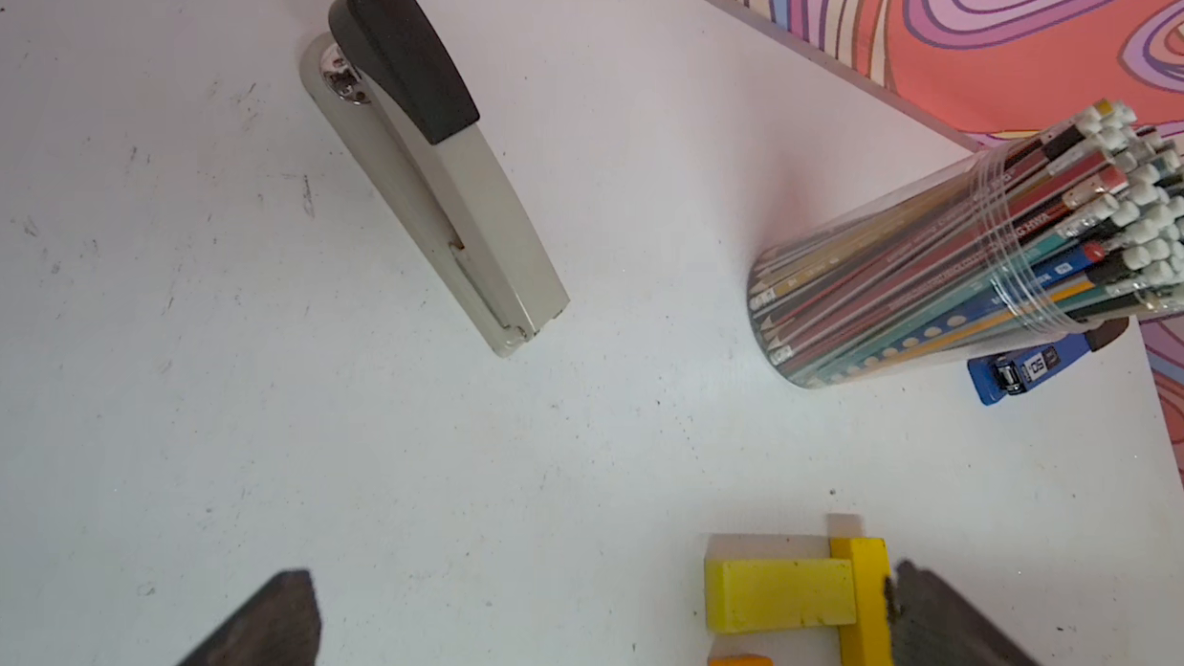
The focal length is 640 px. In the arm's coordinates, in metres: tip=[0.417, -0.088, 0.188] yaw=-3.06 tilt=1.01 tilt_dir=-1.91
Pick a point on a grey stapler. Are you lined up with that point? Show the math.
Grey stapler: at (381, 77)
Where the gripper would land if lowered vertically: (338, 574)
Gap right in the picture ≈ -0.021 m (measured in the arm's xy plane; from this camera angle, the point appears right of the landing spot)
Gap up in the picture ≈ 0.155 m
Picture right, in the arm's axes = (cos(yaw), sin(yaw)) = (cos(-3.06), sin(-3.06)) = (-0.997, -0.082)
Picture up, in the arm's axes = (-sin(yaw), cos(yaw)) = (0.082, -0.997)
Move = gap right × picture right + gap up × picture up = -0.021 × (-0.997, -0.082) + 0.155 × (0.082, -0.997) = (0.034, -0.153) m
Target = tip + move = (0.417, -0.088) + (0.034, -0.153) = (0.451, -0.241) m
Length of the move = √(0.034² + (-0.153)²) = 0.157 m
Lined up (within 0.02 m)? 0.157 ≥ 0.02, so no
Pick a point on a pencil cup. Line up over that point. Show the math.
Pencil cup: at (916, 280)
Where the gripper would land if lowered vertically: (338, 574)
Gap right in the picture ≈ 0.210 m
Gap up in the picture ≈ 0.111 m
Picture right, in the arm's axes = (cos(yaw), sin(yaw)) = (cos(-3.06), sin(-3.06)) = (-0.997, -0.082)
Picture up, in the arm's axes = (-sin(yaw), cos(yaw)) = (0.082, -0.997)
Move = gap right × picture right + gap up × picture up = 0.210 × (-0.997, -0.082) + 0.111 × (0.082, -0.997) = (-0.200, -0.128) m
Target = tip + move = (0.417, -0.088) + (-0.200, -0.128) = (0.217, -0.216) m
Length of the move = √((-0.200)² + (-0.128)²) = 0.237 m
Lined up already (within 0.02 m)? 0.237 ≥ 0.02, so no
